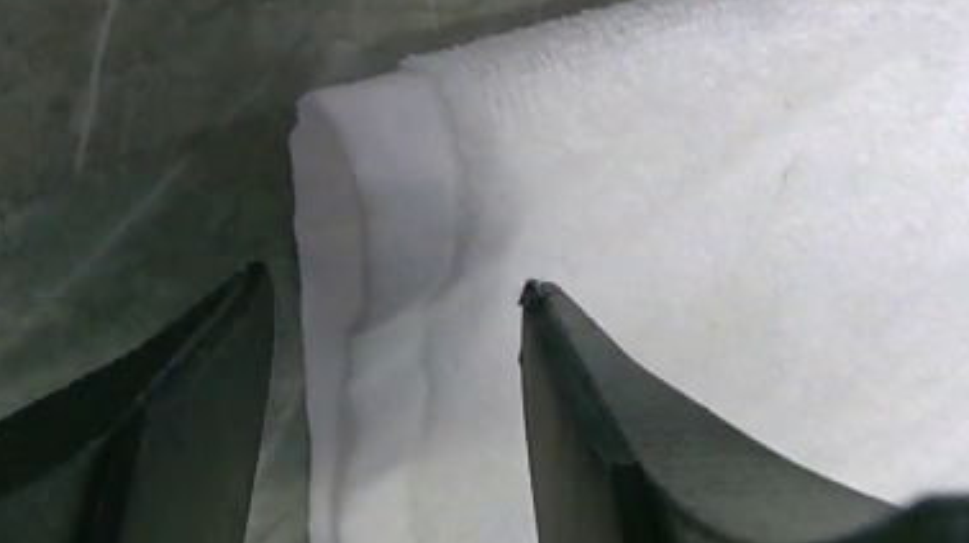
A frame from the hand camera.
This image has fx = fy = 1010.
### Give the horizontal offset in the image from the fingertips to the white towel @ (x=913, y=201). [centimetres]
11 centimetres right.

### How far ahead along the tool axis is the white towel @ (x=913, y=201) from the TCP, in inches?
2 inches or so.

